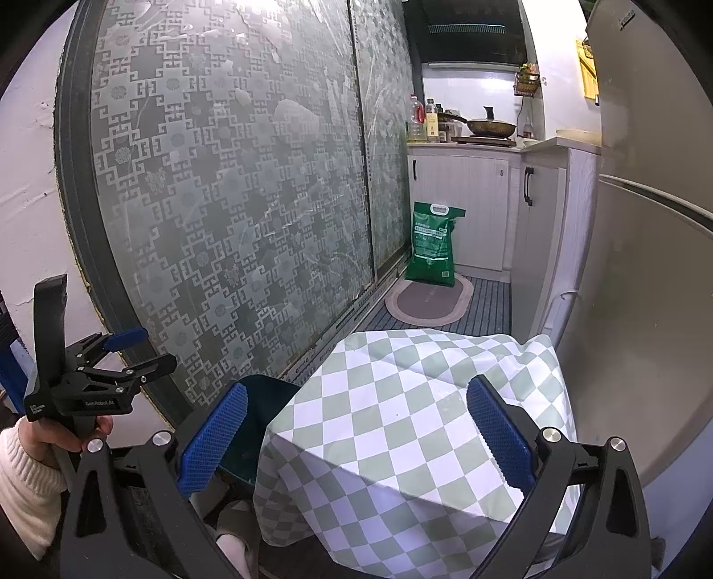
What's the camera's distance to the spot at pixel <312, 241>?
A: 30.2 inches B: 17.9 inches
A: 30.2 inches
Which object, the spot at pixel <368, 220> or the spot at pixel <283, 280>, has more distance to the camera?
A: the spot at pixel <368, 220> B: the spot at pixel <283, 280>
A: the spot at pixel <368, 220>
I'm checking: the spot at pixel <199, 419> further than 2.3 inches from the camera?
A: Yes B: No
A: Yes
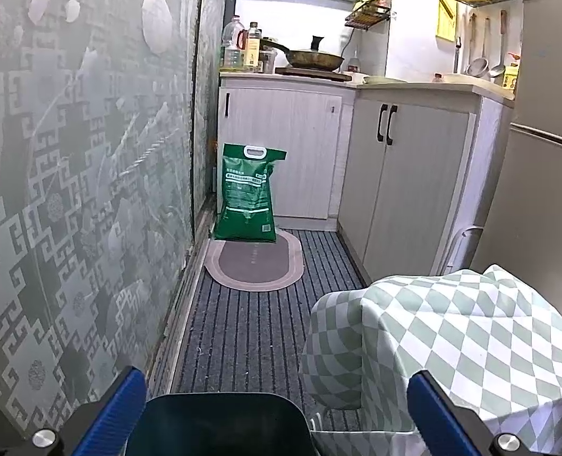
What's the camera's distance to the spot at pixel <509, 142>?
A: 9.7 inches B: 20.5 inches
B: 20.5 inches
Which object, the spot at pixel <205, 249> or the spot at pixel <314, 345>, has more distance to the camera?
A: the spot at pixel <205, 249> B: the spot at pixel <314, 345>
A: the spot at pixel <205, 249>
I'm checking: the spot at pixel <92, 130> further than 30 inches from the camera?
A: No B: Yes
A: No
